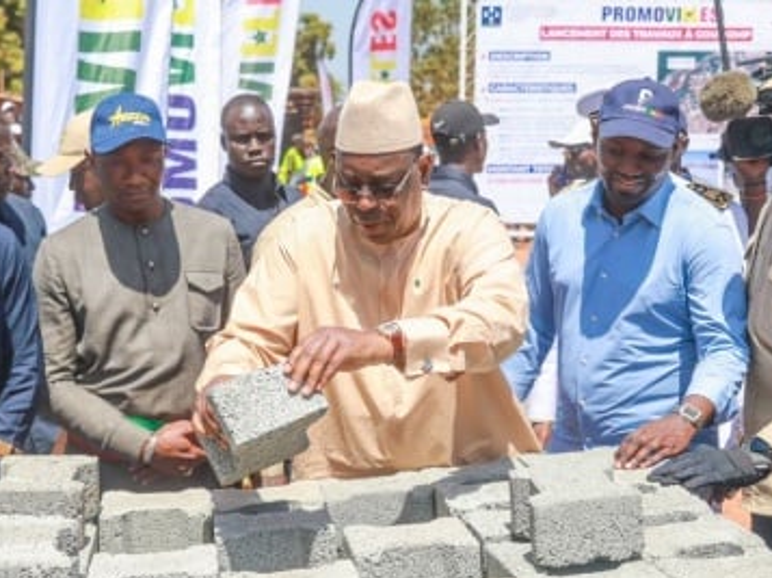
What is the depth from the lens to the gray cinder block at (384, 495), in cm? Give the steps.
Edges: (325, 505), (434, 494)
True size parallel to the image plane ≈ 25.9 cm
Size in the image = √((434 - 325)² + (505 - 494)²) = 110 px
Focal length ≈ 1240 px
Depth = focal length · true size / size in the image = 1240 · 25.9 / 110 = 292.0 cm
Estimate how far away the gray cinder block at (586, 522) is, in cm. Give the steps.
Edges: (529, 527), (645, 527)
True size parallel to the image plane ≈ 23.0 cm
Size in the image = 645 - 529 = 116 px
Depth = focal length · true size / size in the image = 1240 · 23.0 / 116 = 245.9 cm
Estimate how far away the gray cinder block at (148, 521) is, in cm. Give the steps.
Edges: (97, 524), (211, 521)
True size parallel to the image plane ≈ 25.6 cm
Size in the image = √((211 - 97)² + (524 - 521)²) = 114 px
Depth = focal length · true size / size in the image = 1240 · 25.6 / 114 = 278.5 cm
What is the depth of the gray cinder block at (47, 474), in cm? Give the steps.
Edges: (3, 462), (99, 509)
True size parallel to the image plane ≈ 25.5 cm
Size in the image = √((99 - 3)² + (509 - 462)²) = 107 px
Depth = focal length · true size / size in the image = 1240 · 25.5 / 107 = 295.5 cm
